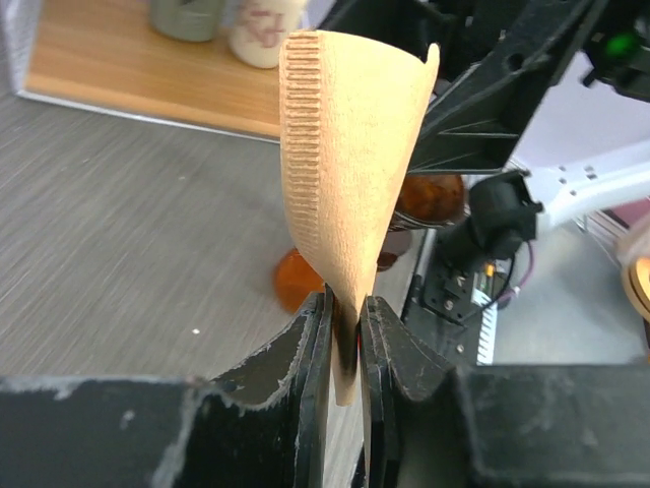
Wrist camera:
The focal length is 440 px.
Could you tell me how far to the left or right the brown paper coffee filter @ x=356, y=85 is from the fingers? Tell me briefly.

0.4 cm to the right or so.

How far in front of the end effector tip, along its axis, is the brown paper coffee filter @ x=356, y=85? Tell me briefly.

Estimated 1.3 cm.

